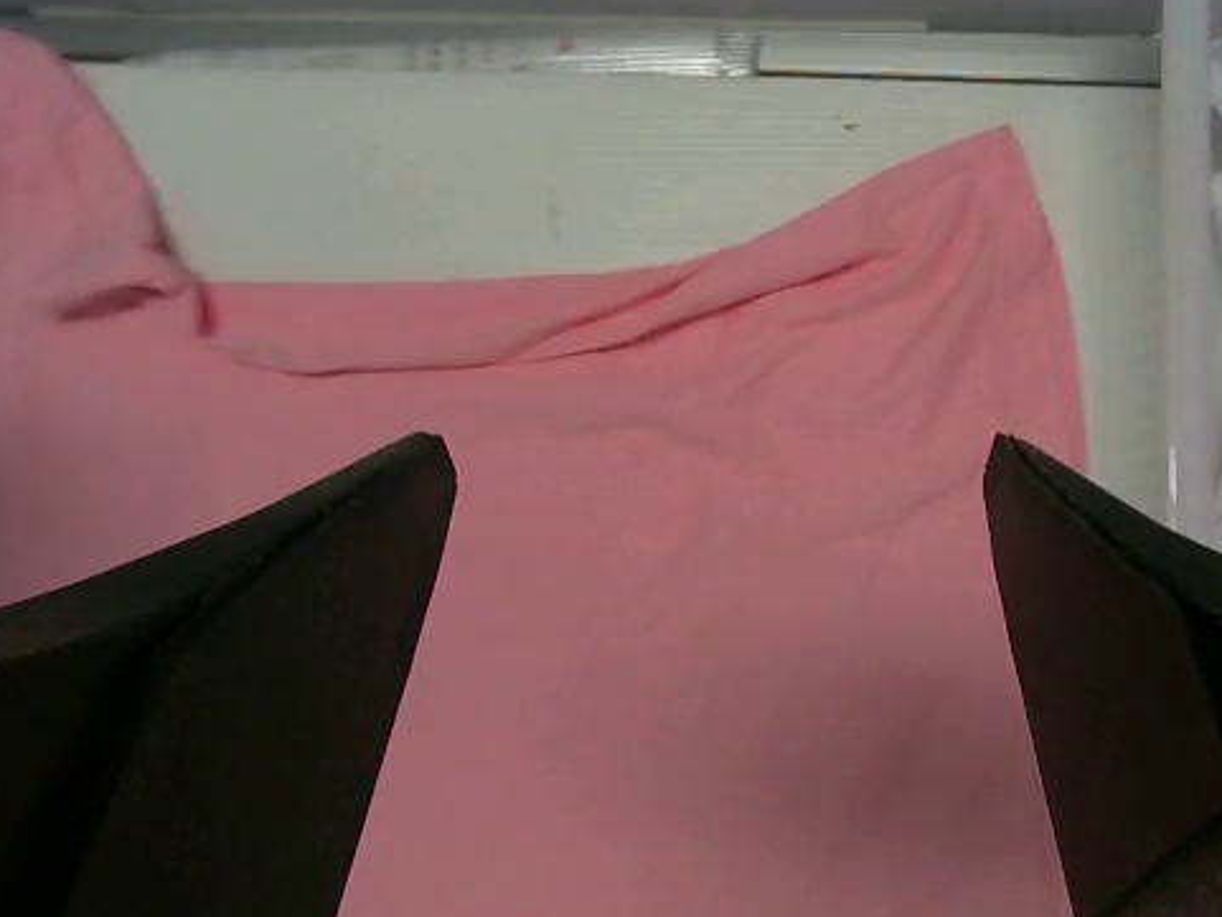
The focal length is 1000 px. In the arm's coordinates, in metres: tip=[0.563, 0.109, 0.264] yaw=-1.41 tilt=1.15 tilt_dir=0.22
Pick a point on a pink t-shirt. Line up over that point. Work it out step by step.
Pink t-shirt: pixel (712, 702)
Spot straight below the gripper: (829, 555)
Error right in the image ≈ -0.045 m
Error up in the image ≈ -0.055 m
Image right, in the arm's axes = (cos(yaw), sin(yaw)) = (cos(-1.41), sin(-1.41)) = (0.160, -0.987)
Image up, in the arm's axes = (-sin(yaw), cos(yaw)) = (0.987, 0.160)
Move = error right * image right + error up * image up = -0.045 * (0.160, -0.987) + (-0.055) * (0.987, 0.160) = (-0.061, 0.036) m
Goal = tip + move = (0.563, 0.109) + (-0.061, 0.036) = (0.502, 0.145) m
Length of the move = sqrt((-0.061)^2 + 0.036^2) = 0.071 m
Already lined up (within 0.02 m)? 0.071 >= 0.02, so no
